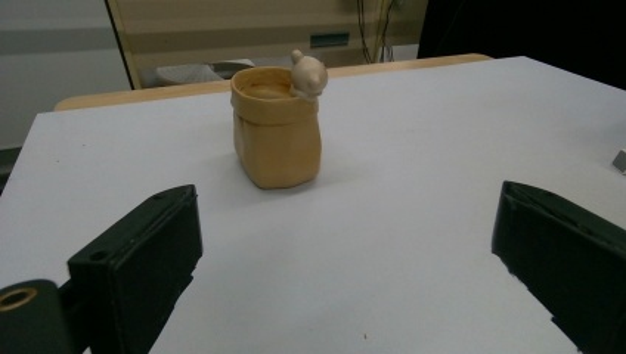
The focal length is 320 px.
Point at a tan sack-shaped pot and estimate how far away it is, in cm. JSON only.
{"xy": [276, 127], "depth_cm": 23.8}
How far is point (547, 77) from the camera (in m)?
0.541
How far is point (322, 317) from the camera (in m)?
0.183
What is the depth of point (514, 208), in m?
0.082
